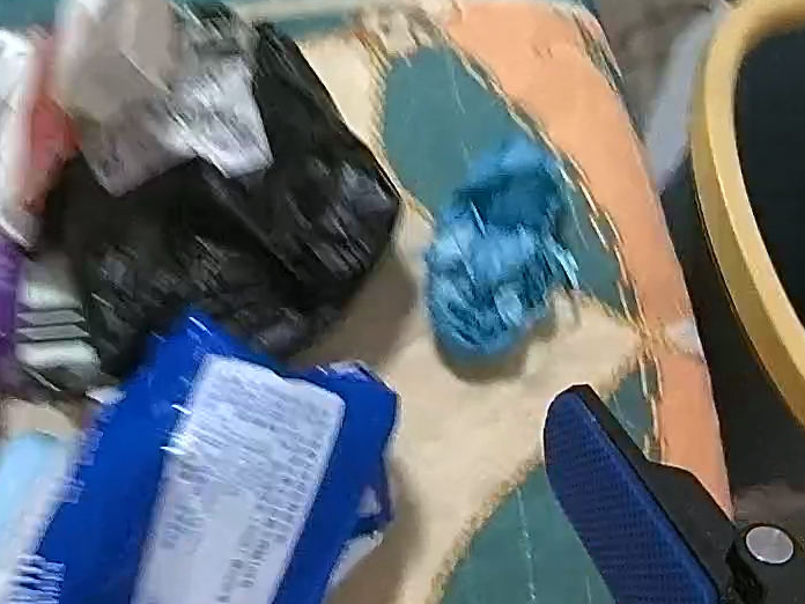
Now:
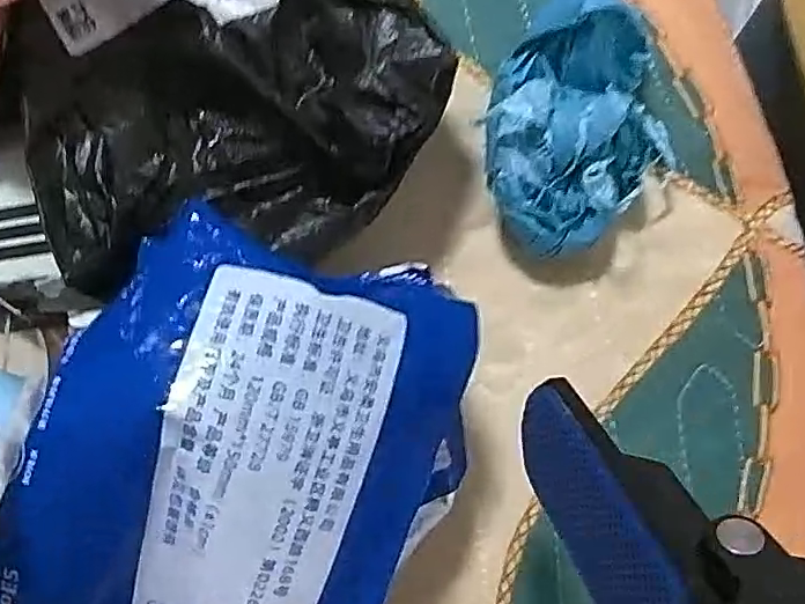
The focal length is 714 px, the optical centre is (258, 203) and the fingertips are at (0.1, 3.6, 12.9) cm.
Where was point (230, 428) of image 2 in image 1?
[217, 466]
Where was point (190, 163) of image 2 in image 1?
[192, 280]
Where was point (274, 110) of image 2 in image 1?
[259, 243]
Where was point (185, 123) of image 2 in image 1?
[191, 249]
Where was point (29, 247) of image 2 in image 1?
[66, 337]
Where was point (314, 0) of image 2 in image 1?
[296, 157]
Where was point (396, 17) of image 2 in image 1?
[357, 172]
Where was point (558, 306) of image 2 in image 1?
[477, 399]
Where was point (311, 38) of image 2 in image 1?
[291, 188]
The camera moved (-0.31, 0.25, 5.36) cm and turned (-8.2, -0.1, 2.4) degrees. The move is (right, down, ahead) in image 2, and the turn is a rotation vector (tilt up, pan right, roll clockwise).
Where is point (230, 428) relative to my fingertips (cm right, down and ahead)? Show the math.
Same point in image 1: (217, 466)
Lens distortion: too large to triangulate
Depth by eye ≈ 10.6 cm
Right of the camera ≈ -0.4 cm
Down from the camera ≈ 3.5 cm
Offset = (right, down, depth) − fingertips = (-0.4, 3.5, 10.6) − (0.1, 3.6, 12.9) = (-0.5, -0.1, -2.3) cm
Between the fingers? yes
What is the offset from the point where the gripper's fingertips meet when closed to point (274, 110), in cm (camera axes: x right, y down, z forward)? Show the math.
Same point in image 1: (259, 243)
Lens distortion: small
Corrected for the turn = (259, 243) rotated by (8.2, 0.1, -2.4) degrees = (260, 141)
Disparity in y = 141 − 110 = 31 px
Pixels from centre = 141 − 203 = -62 px
Depth = (focal length × move down − pixels from centre × move ahead) / disparity = (714 × 0.25 − (-62) × 5.36) / 31 = (178.5 − (-332.32)) / 31 = 510.82 / 31 = 16.5 cm
Right of the camera = (x − centre x) × depth / focal length = (274 − 258) × 16.5 / 714 = 0.4 cm
Down from the camera = (y − centre y) × depth / focal length = (110 − 203) × 16.5 / 714 = -2.1 cm
Offset = (right, down, depth) − fingertips = (0.4, -2.1, 16.5) − (0.1, 3.6, 12.9) = (0.3, -5.7, 3.6) cm
Between the fingers? no
